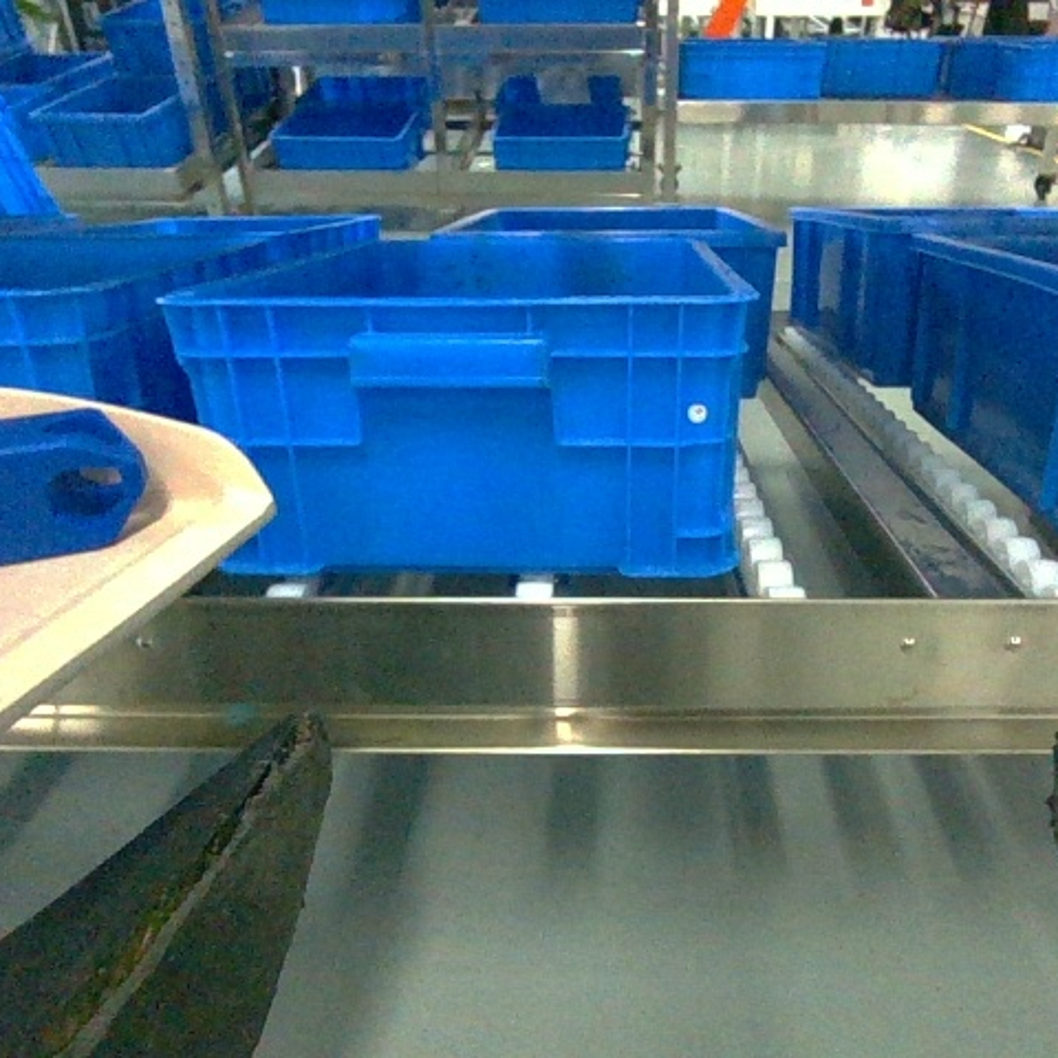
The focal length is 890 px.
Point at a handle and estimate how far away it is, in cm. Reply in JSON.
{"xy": [384, 362], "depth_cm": 45.4}
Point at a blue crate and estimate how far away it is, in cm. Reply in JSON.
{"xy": [488, 402], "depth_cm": 47.4}
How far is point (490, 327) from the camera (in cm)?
46.0
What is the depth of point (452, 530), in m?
0.514
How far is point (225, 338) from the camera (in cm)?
46.2
